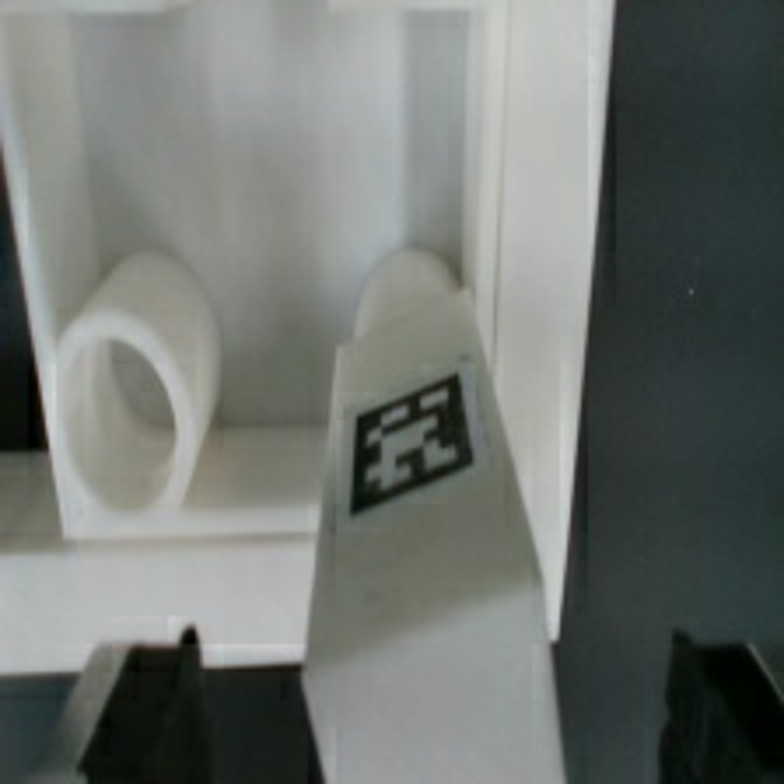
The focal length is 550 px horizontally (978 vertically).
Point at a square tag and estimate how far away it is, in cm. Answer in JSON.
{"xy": [421, 439], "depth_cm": 9.3}
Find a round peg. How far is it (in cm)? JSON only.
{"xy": [124, 386], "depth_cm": 14.6}
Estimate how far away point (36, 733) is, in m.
0.185
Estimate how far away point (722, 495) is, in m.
0.170
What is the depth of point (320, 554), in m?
0.082
